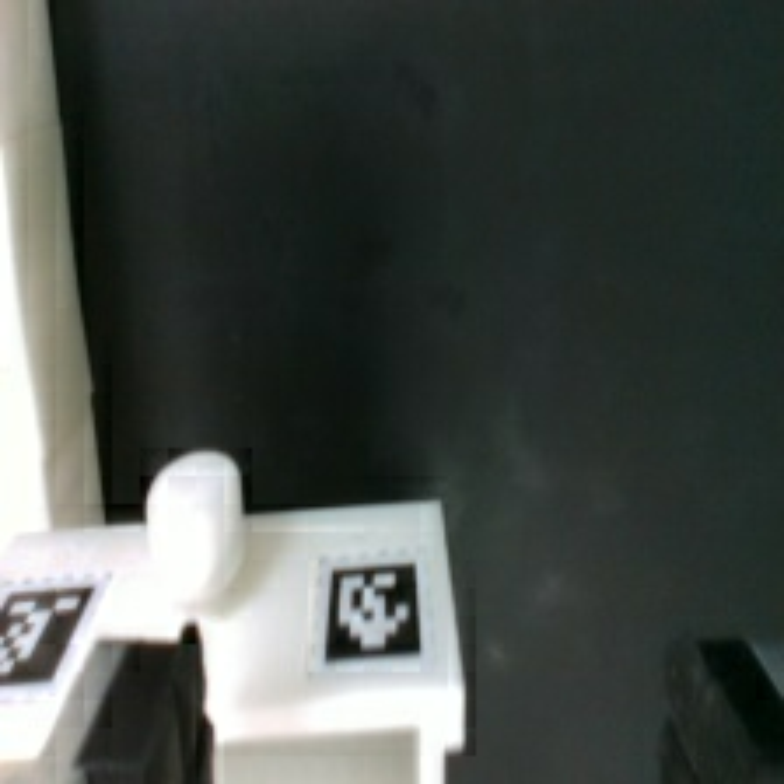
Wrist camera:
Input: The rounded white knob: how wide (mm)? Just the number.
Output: 20
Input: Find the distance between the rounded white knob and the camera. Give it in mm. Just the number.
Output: 118
